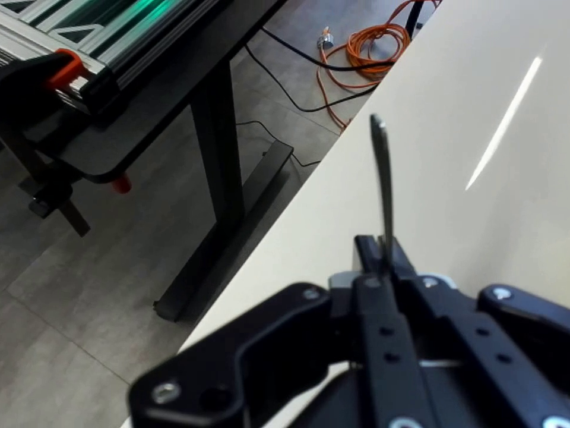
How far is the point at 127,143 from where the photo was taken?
0.412m

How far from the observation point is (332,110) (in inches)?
56.31

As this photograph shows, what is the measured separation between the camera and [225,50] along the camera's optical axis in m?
0.476

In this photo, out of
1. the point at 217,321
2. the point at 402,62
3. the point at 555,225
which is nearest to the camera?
the point at 217,321

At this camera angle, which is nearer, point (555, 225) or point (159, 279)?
point (555, 225)

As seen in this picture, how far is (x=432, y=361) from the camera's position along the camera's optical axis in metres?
0.100

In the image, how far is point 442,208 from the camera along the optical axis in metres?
0.276

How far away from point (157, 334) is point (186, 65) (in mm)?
794

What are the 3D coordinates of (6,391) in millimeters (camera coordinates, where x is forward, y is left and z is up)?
(1011, 636, -406)

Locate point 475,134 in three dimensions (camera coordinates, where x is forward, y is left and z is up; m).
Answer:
(0.307, -0.135, 0.056)

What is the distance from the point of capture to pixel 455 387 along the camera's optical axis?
88mm

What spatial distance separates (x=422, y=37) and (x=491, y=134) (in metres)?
0.106

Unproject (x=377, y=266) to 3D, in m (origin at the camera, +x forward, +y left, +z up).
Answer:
(0.140, -0.030, -0.017)

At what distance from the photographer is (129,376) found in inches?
40.66

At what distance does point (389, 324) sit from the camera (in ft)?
0.326

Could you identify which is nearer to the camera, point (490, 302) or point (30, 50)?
point (490, 302)

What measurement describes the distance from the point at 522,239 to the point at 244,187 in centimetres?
99.8

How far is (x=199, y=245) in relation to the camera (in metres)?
1.187

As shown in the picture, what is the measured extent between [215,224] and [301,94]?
586 millimetres

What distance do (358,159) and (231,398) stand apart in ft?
0.743

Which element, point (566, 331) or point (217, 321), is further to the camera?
point (217, 321)

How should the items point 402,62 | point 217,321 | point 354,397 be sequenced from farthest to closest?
point 402,62
point 217,321
point 354,397

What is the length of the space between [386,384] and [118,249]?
119.5 cm
